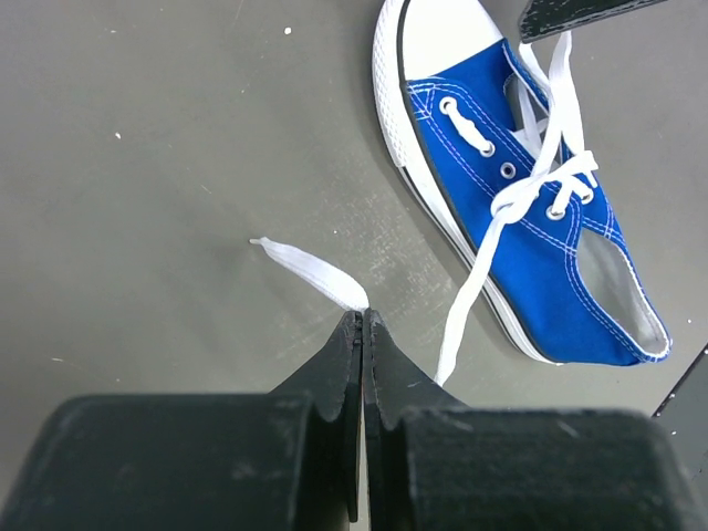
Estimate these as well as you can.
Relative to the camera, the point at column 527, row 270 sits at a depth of 255 millimeters.
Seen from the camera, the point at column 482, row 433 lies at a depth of 32 millimeters.
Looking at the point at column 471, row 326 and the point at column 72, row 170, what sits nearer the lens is the point at column 72, row 170.
